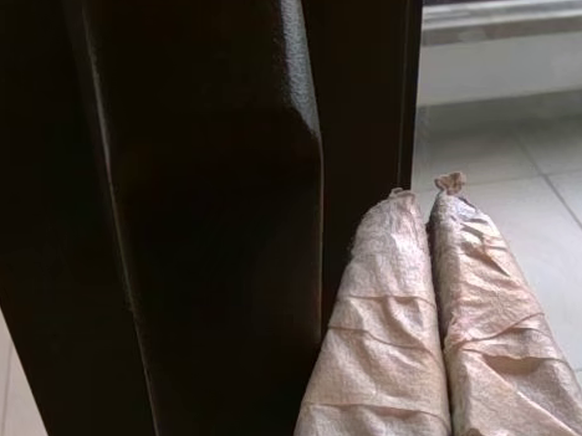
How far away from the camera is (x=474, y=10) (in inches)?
77.73

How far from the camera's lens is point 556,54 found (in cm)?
197.3

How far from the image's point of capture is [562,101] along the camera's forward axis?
80.96 inches

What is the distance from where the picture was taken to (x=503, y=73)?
1982mm

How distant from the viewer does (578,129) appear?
2041mm
